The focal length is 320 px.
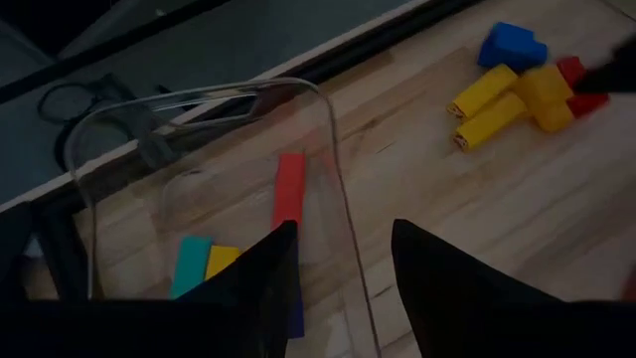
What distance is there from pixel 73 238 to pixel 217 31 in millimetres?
1321

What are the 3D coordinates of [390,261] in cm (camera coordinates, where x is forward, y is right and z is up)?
(28.4, 6.2, -7.0)

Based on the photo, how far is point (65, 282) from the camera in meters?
0.254

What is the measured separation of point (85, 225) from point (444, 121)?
1.162 feet

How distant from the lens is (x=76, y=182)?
0.283m

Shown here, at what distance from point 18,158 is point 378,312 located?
152.8 cm

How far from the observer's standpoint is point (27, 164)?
1200 mm

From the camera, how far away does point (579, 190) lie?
0.306 metres

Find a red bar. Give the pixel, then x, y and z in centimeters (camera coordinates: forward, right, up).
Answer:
(289, 189), at (28.4, -2.7, -0.7)

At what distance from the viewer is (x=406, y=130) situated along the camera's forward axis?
0.321 m

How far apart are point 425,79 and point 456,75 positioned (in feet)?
0.111

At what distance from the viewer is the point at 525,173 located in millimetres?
310

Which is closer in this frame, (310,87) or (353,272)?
(353,272)

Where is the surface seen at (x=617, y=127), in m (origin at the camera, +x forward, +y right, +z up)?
(0.326, 0.305, 0.055)

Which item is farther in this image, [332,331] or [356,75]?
[356,75]

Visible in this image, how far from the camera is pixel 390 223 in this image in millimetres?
294

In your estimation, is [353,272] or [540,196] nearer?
[353,272]

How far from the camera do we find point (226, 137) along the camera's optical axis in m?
0.315
